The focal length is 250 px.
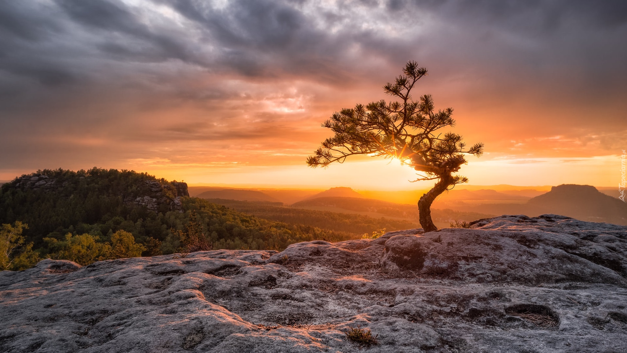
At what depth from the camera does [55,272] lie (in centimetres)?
1128

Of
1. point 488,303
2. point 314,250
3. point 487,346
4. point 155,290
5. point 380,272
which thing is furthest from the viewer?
point 314,250

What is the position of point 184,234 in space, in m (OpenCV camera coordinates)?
(-11.60, 5.16, 22.53)

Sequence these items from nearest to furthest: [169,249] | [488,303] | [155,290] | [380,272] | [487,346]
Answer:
[487,346]
[488,303]
[155,290]
[380,272]
[169,249]

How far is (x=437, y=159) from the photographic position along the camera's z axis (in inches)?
550

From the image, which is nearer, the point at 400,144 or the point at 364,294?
the point at 364,294

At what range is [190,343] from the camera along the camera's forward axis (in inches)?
189

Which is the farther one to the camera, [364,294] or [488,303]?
[364,294]

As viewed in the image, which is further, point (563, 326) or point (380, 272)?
point (380, 272)

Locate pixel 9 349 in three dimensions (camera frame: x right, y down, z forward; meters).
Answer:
(-5.69, 3.24, 4.71)

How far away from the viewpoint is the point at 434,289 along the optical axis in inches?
294

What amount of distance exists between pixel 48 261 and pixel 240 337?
13.4 meters

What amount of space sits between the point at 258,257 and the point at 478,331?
29.6 feet

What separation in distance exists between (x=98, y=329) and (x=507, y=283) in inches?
449

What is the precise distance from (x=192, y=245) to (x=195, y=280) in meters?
9.79

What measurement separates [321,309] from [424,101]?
33.8 ft

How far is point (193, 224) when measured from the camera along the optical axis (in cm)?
2480

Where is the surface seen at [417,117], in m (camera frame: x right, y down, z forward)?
(5.42, -3.10, 13.14)

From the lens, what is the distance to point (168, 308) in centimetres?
626

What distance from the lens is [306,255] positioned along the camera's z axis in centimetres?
1177

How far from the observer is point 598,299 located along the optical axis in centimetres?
616

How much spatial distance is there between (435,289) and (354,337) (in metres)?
3.73

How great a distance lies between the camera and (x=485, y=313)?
20.0 feet
